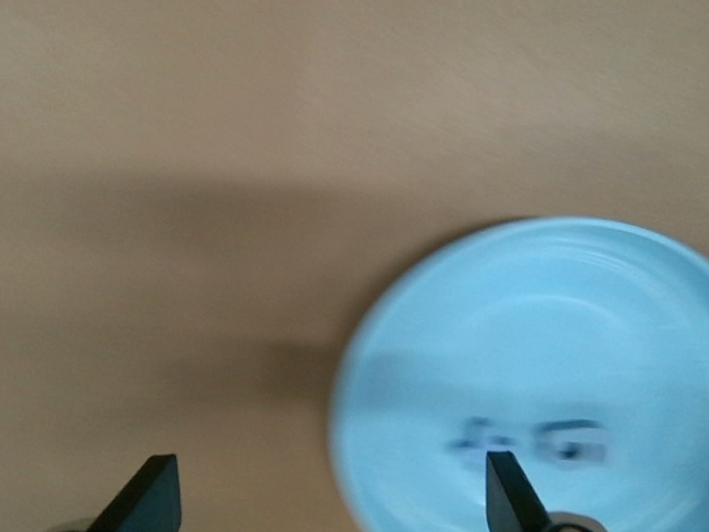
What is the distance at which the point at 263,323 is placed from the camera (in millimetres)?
255

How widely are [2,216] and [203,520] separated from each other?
18.2 centimetres

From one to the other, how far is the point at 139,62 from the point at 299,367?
0.16 m

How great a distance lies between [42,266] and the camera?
254 mm

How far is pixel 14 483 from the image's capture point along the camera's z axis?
279mm

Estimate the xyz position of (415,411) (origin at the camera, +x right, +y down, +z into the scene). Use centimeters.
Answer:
(2.9, 7.0, 25.4)

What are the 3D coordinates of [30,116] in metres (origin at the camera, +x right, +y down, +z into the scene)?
(-0.146, -0.067, 0.240)

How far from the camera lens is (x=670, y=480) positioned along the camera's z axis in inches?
9.88

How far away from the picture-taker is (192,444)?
27.0 cm

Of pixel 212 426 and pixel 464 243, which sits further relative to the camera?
pixel 212 426

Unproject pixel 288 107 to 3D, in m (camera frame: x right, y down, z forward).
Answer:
(-0.029, -0.070, 0.234)

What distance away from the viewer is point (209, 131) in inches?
9.36

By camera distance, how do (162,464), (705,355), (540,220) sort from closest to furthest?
(162,464) < (540,220) < (705,355)

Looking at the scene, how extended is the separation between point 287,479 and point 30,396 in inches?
5.38

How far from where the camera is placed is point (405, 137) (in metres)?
0.23

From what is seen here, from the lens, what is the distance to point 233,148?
0.784 feet

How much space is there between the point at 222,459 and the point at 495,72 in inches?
8.97

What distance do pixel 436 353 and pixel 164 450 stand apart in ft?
0.49

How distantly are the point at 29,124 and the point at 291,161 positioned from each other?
120 millimetres

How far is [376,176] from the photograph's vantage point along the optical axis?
23.9 centimetres

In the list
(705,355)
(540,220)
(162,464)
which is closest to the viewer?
(162,464)

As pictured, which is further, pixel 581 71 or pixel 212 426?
pixel 212 426

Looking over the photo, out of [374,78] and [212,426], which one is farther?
[212,426]
